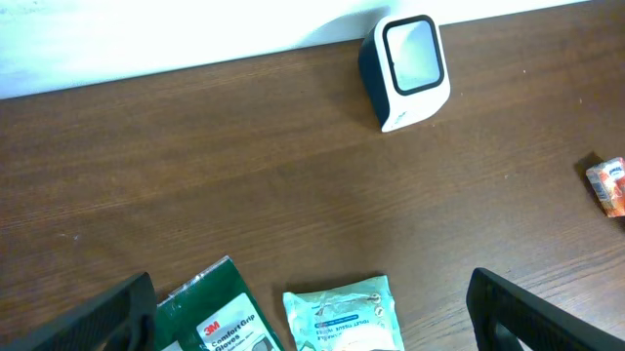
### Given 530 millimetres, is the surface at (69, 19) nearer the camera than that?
Yes

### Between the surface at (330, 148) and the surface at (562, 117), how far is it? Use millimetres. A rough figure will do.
~387 millimetres

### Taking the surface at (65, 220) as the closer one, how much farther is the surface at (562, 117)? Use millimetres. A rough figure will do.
~162 millimetres

